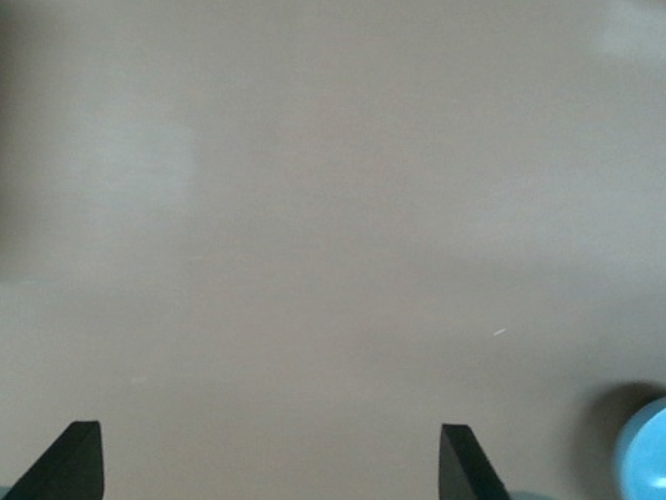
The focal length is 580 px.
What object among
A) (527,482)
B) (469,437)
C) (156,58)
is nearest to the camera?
(469,437)

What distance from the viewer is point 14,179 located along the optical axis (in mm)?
518

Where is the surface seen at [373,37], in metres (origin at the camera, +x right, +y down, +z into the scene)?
(0.036, -0.193, 0.519)

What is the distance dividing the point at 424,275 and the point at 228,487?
0.896 feet

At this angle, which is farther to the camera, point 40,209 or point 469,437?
point 40,209

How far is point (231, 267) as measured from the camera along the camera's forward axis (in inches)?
20.82

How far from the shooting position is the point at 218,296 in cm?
53.0

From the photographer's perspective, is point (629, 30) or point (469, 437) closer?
point (469, 437)

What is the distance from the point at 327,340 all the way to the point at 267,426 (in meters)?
0.100

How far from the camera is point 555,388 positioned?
54.6 centimetres

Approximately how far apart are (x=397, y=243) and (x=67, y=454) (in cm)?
42.3

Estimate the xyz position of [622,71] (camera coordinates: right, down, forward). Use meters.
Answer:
(0.262, -0.162, 0.528)

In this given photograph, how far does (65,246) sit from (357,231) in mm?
272

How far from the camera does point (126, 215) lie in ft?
1.715

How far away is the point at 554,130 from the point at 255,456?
16.17 inches

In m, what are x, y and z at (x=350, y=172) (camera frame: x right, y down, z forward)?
(0.015, -0.071, 0.526)

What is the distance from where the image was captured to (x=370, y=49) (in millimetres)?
519

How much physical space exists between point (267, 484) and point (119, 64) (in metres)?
0.417

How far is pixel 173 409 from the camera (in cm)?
53.7

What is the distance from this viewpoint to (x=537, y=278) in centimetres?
53.9

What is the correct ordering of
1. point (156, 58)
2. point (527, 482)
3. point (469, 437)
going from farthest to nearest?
point (527, 482) > point (156, 58) > point (469, 437)

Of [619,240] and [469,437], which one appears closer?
[469,437]

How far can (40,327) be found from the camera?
528 millimetres
